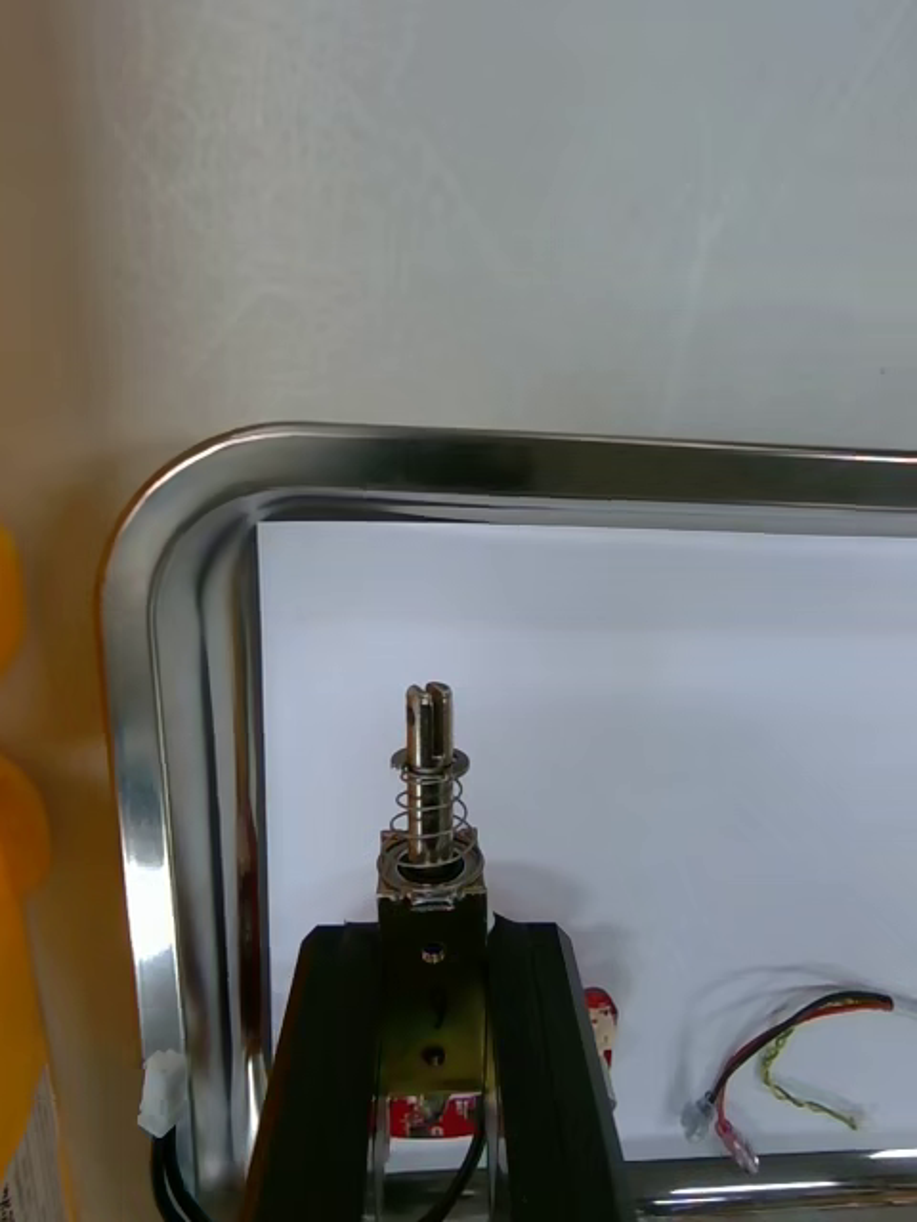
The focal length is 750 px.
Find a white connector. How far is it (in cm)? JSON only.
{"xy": [163, 1079], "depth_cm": 17.6}
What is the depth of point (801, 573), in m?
0.183
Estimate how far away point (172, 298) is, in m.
0.153
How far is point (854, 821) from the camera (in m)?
0.207
